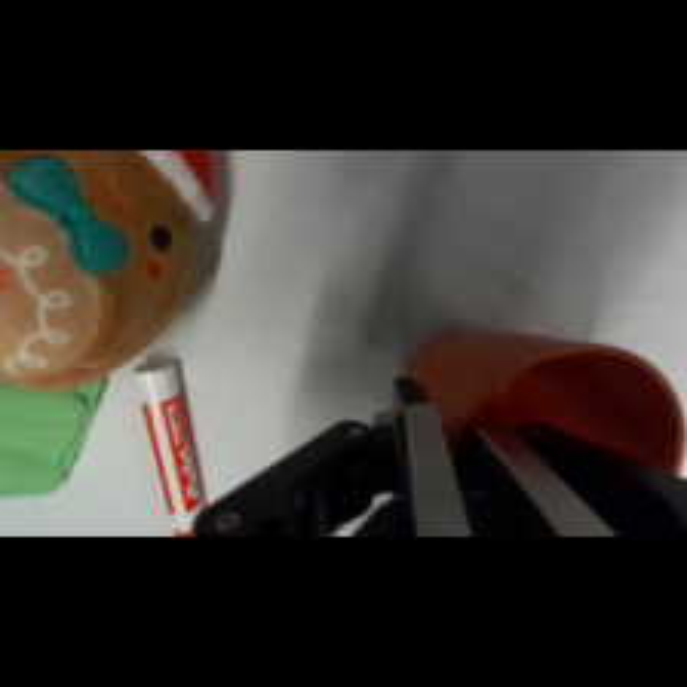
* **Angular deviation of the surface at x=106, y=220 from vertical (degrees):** 46 degrees
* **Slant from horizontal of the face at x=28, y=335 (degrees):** 34 degrees
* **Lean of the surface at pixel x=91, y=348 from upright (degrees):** 33 degrees
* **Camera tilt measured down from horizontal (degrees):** 75 degrees
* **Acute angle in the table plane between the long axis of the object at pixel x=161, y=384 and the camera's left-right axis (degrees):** 85 degrees
